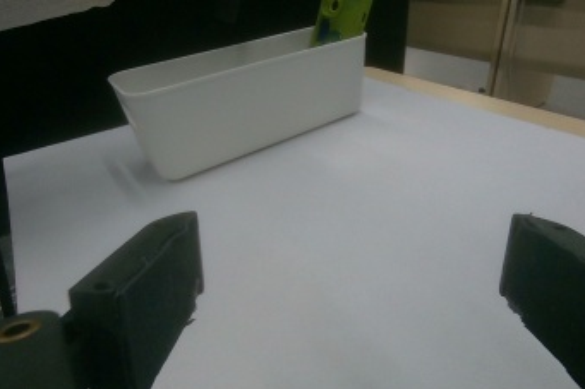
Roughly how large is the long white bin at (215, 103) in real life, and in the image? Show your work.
Physical size ~ 25.7 cm
Opposite edges: (135, 128), (363, 72)
Apparent size = sqrt((363 - 135)**2 + (128 - 72)**2) = 235 px
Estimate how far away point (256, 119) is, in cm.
38.7
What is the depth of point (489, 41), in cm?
164.1
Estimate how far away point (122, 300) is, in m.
0.061
